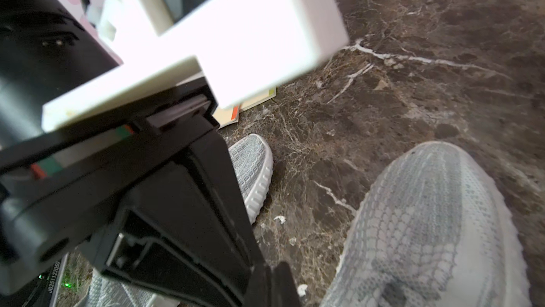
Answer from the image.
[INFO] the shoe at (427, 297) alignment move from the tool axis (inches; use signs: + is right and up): 3.3, -1.7
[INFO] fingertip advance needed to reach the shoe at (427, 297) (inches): 0.9
